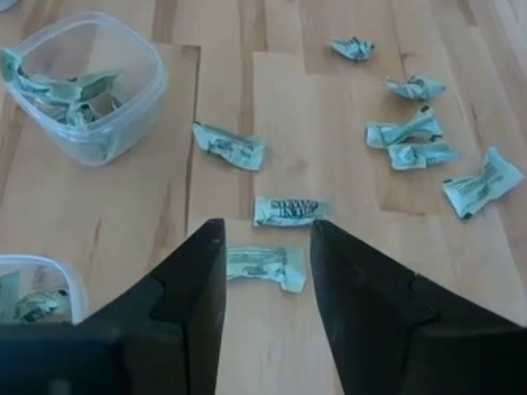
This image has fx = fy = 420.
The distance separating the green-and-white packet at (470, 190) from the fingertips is 24.6 centimetres.
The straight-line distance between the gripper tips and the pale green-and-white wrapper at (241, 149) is 18.7 centimetres.
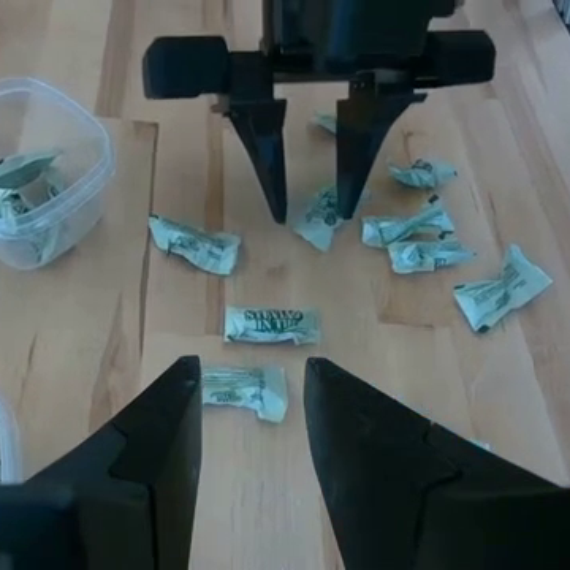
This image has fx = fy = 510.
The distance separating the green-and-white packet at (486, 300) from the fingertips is 24.2 centimetres.
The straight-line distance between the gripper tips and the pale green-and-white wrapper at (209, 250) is 18.6 centimetres.
